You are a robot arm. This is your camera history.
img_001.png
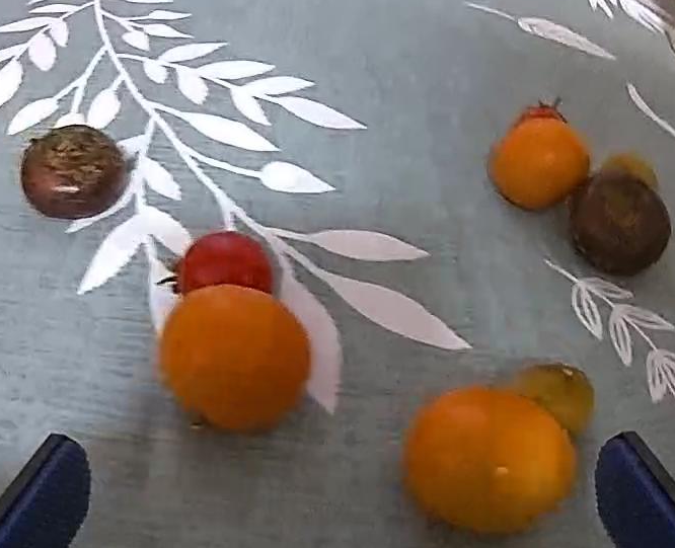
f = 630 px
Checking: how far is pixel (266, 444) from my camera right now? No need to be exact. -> 16 cm
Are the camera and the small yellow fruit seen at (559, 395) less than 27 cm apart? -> Yes
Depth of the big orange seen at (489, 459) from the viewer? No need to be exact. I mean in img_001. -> 13 cm
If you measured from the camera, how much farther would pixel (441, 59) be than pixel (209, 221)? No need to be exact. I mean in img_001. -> 12 cm
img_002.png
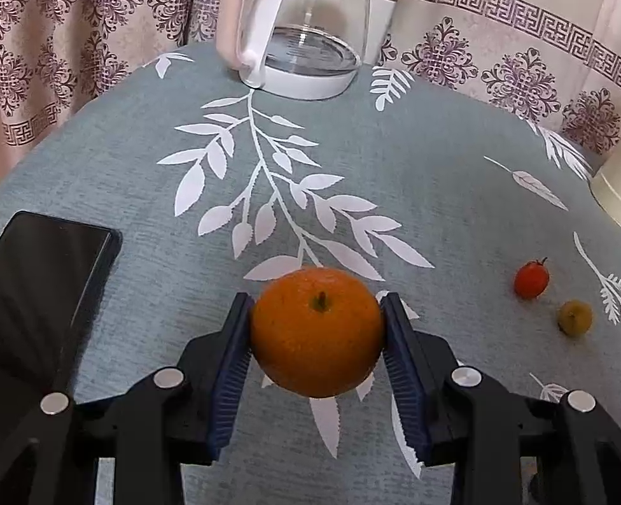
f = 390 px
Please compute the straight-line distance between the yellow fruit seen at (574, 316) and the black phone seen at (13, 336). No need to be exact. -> 35 cm
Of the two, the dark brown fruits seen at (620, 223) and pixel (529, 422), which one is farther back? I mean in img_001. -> The dark brown fruits seen at (620, 223)
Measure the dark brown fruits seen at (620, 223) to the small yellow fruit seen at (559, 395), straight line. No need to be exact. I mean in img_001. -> 9 cm
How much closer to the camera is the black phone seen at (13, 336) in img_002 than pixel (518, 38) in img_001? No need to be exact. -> 23 cm
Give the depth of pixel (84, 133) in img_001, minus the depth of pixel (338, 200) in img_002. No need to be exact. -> -8 cm
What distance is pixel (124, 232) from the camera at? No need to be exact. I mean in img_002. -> 22 cm
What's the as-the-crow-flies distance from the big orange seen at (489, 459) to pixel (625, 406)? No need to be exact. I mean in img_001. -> 8 cm
